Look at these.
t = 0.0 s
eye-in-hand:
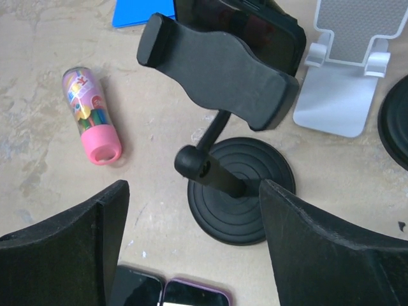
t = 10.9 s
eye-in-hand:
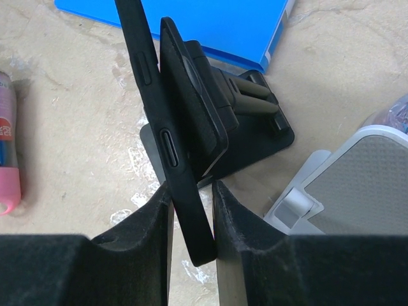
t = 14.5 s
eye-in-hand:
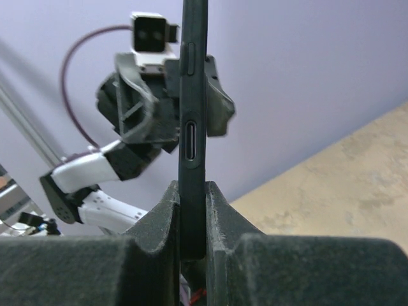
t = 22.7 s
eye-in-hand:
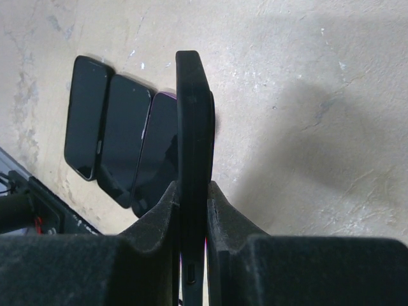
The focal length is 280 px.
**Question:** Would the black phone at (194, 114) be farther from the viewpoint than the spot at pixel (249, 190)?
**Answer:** No

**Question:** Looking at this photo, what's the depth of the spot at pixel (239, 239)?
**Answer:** 7.4 cm

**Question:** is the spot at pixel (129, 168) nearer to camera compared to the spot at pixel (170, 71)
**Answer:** No

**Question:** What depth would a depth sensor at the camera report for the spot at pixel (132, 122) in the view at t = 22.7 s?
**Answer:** 29.8 cm

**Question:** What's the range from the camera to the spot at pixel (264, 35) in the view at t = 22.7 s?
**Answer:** 21.2 cm

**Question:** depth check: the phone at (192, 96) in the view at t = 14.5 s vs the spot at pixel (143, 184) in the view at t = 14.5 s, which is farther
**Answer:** The spot at pixel (143, 184) in the view at t = 14.5 s

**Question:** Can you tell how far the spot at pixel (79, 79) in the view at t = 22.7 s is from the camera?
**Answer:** 34.1 cm

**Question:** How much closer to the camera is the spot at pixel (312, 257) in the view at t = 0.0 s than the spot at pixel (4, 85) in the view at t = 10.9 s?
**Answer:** 16.5 cm

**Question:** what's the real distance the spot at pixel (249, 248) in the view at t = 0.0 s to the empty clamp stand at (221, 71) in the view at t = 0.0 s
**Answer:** 20.3 cm

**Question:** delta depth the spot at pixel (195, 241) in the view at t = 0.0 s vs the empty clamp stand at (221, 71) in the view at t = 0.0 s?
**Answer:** 16.5 cm

